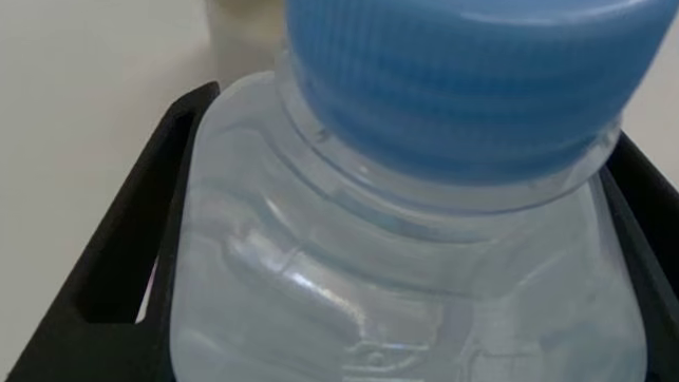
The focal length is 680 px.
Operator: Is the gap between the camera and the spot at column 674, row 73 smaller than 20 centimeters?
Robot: no
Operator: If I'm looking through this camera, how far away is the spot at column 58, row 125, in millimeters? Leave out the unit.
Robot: 307
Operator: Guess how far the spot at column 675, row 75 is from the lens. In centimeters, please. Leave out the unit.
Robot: 33.9
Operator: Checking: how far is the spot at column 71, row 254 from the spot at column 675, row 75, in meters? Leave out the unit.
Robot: 0.295
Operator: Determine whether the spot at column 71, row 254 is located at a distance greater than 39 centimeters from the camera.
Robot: no
